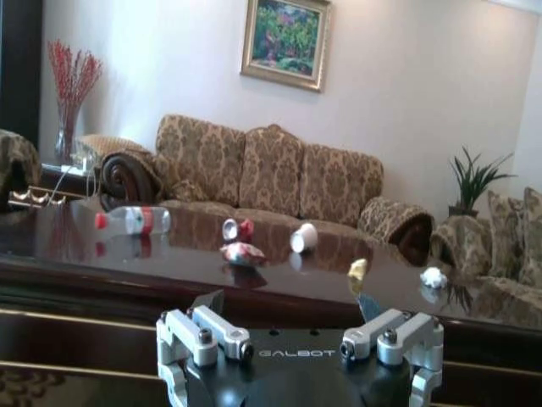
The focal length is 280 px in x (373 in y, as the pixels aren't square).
**Question:** Please compare the spot at pixel [249, 198] and the spot at pixel [38, 199] and say which is nearer to the camera.
1: the spot at pixel [249, 198] 2: the spot at pixel [38, 199]
**Answer:** 2

**Question:** Please compare the spot at pixel [396, 271] and the spot at pixel [141, 62] and say which is nearer to the camera.
1: the spot at pixel [396, 271] 2: the spot at pixel [141, 62]
**Answer:** 1

**Question:** Please compare the spot at pixel [57, 163] and the spot at pixel [191, 47] and say which is nearer to the camera.
1: the spot at pixel [57, 163] 2: the spot at pixel [191, 47]
**Answer:** 1

**Question:** camera to the spot at pixel [227, 87] distance pls
1: 1.06 metres 2: 2.78 metres 3: 1.71 metres 4: 0.65 metres
**Answer:** 2

**Question:** The spot at pixel [396, 271] from the spot at pixel [57, 163], distance?
1: 2.66 metres 2: 1.26 metres 3: 0.60 metres 4: 0.28 metres
**Answer:** 1

**Question:** Between the spot at pixel [191, 47] and the spot at pixel [227, 87], how far is it?
1: 0.67 metres 2: 0.45 metres 3: 0.30 metres
**Answer:** 2

